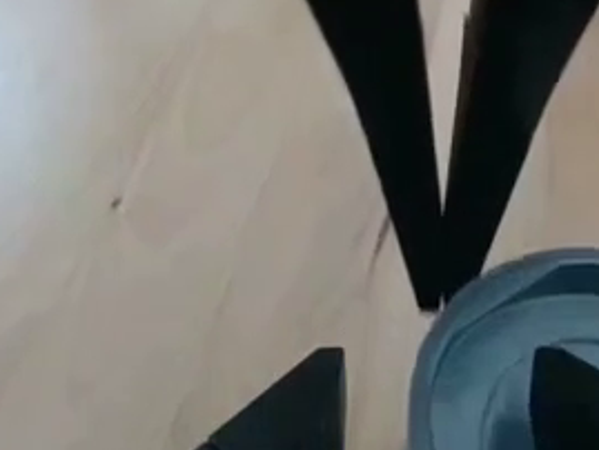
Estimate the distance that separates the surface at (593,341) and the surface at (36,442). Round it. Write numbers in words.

Fourteen centimetres.

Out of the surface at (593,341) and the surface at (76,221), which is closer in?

The surface at (593,341).

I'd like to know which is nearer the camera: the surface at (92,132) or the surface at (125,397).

The surface at (125,397).

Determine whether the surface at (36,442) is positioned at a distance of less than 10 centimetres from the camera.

No.

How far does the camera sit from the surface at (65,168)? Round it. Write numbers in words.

Twenty-five centimetres.

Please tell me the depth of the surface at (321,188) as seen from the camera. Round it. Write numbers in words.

Twenty-four centimetres.

